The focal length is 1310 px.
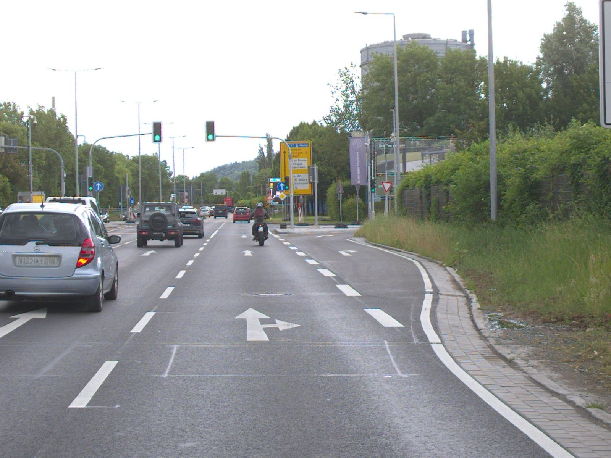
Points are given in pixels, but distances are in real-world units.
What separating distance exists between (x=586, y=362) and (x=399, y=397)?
9.93ft

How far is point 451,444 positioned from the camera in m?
8.43

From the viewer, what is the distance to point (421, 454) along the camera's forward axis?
8142 millimetres

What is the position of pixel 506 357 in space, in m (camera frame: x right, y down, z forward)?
(2.12, 1.35, 13.83)

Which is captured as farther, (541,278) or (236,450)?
(541,278)

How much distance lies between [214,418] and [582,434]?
8.45 ft

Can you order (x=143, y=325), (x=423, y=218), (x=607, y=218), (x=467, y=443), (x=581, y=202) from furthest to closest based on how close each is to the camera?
(x=423, y=218), (x=581, y=202), (x=607, y=218), (x=143, y=325), (x=467, y=443)

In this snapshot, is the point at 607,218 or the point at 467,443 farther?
the point at 607,218

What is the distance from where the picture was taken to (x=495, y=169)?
38676mm

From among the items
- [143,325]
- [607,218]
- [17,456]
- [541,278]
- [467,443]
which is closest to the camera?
[17,456]

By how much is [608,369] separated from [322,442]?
4781 mm

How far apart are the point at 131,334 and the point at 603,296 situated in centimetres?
656

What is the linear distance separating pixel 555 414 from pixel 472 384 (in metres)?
1.62

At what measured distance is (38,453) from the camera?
808cm

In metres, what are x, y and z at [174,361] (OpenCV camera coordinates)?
(-1.32, 1.32, 13.15)

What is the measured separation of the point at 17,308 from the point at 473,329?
681cm

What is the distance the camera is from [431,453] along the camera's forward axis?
26.8 ft

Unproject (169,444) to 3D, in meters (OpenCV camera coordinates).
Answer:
(-0.88, 1.39, 8.47)

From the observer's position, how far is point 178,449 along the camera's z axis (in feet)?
26.8

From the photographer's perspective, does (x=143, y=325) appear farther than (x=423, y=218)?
No

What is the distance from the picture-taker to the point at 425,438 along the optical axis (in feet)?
28.4

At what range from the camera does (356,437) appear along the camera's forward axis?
863cm

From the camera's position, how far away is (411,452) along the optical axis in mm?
8251
